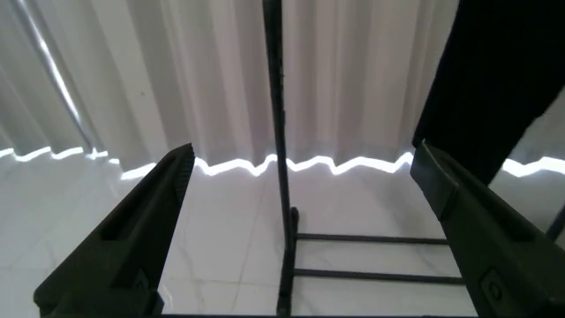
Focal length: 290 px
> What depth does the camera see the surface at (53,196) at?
Around 4.1 ft.
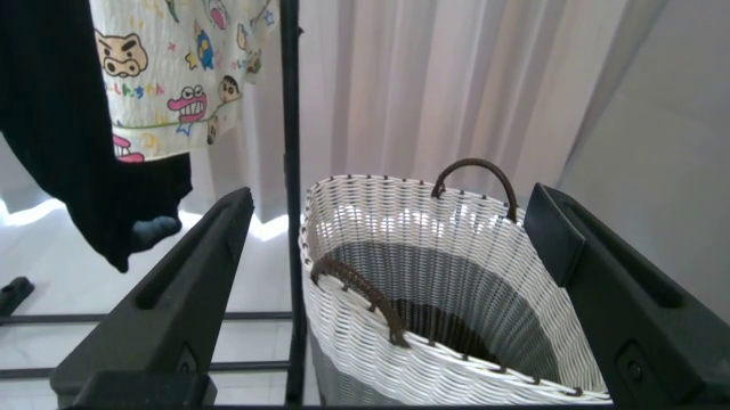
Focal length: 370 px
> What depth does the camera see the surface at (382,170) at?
Around 4.2 ft.
